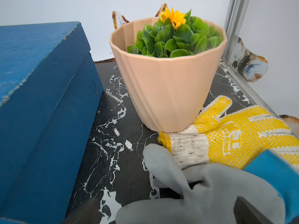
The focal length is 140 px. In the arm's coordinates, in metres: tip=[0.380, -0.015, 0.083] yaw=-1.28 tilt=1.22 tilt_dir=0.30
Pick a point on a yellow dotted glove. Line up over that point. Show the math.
Yellow dotted glove: pixel (242, 139)
Where the gripper would land: (168, 218)
Error right in the picture ≈ 0.105 m
Error up in the picture ≈ 0.094 m
Picture right, in the arm's axes = (cos(yaw), sin(yaw)) = (cos(-1.28), sin(-1.28)) = (0.287, -0.958)
Picture up, in the arm's axes = (-sin(yaw), cos(yaw)) = (0.958, 0.287)
Move = error right × picture right + error up × picture up = 0.105 × (0.287, -0.958) + 0.094 × (0.958, 0.287) = (0.120, -0.074) m
New position = tip + move = (0.380, -0.015) + (0.120, -0.074) = (0.500, -0.089) m
Distance to move = √(0.120² + (-0.074)²) = 0.141 m
Lined up before moving (within 0.02 m)? 0.141 ≥ 0.02, so no
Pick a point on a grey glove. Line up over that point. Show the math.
Grey glove: pixel (210, 203)
Where the gripper would land: (168, 218)
Error right in the picture ≈ 0.040 m
Error up in the picture ≈ 0.012 m
Picture right, in the arm's axes = (cos(yaw), sin(yaw)) = (cos(-1.28), sin(-1.28)) = (0.287, -0.958)
Picture up, in the arm's axes = (-sin(yaw), cos(yaw)) = (0.958, 0.287)
Move = error right × picture right + error up × picture up = 0.040 × (0.287, -0.958) + 0.012 × (0.958, 0.287) = (0.023, -0.035) m
New position = tip + move = (0.380, -0.015) + (0.023, -0.035) = (0.403, -0.050) m
Distance to move = √(0.023² + (-0.035)²) = 0.042 m
Lined up before moving (within 0.02 m)? 0.042 ≥ 0.02, so no
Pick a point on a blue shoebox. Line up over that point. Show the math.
Blue shoebox: pixel (28, 107)
Where the gripper would land: (168, 218)
Error right in the picture ≈ -0.119 m
Error up in the picture ≈ 0.063 m
Picture right, in the arm's axes = (cos(yaw), sin(yaw)) = (cos(-1.28), sin(-1.28)) = (0.287, -0.958)
Picture up, in the arm's axes = (-sin(yaw), cos(yaw)) = (0.958, 0.287)
Move = error right × picture right + error up × picture up = -0.119 × (0.287, -0.958) + 0.063 × (0.958, 0.287) = (0.026, 0.132) m
New position = tip + move = (0.380, -0.015) + (0.026, 0.132) = (0.406, 0.117) m
Distance to move = √(0.026² + 0.132²) = 0.135 m
Lined up before moving (within 0.02 m)? 0.135 ≥ 0.02, so no
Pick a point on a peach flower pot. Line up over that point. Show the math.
Peach flower pot: pixel (167, 75)
Where the gripper would land: (168, 218)
Error right in the picture ≈ 0.001 m
Error up in the picture ≈ 0.095 m
Picture right, in the arm's axes = (cos(yaw), sin(yaw)) = (cos(-1.28), sin(-1.28)) = (0.287, -0.958)
Picture up, in the arm's axes = (-sin(yaw), cos(yaw)) = (0.958, 0.287)
Move = error right × picture right + error up × picture up = 0.001 × (0.287, -0.958) + 0.095 × (0.958, 0.287) = (0.091, 0.026) m
New position = tip + move = (0.380, -0.015) + (0.091, 0.026) = (0.471, 0.011) m
Distance to move = √(0.091² + 0.026²) = 0.095 m
Lined up before moving (within 0.02 m)? 0.095 ≥ 0.02, so no
